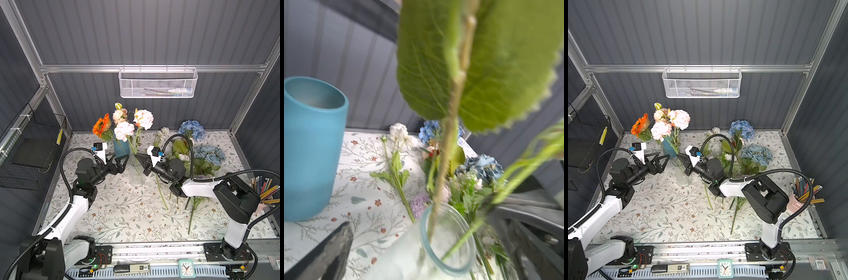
Lateral offset, tool tip to the empty blue vase at (304, 150)? A rough figure will do. Write numbers in words. Left: six inches.
How far in the gripper's pointing direction does the empty blue vase at (304, 150) lie beyond the fingertips? A rough figure will do. Write numbers in words. Four inches.
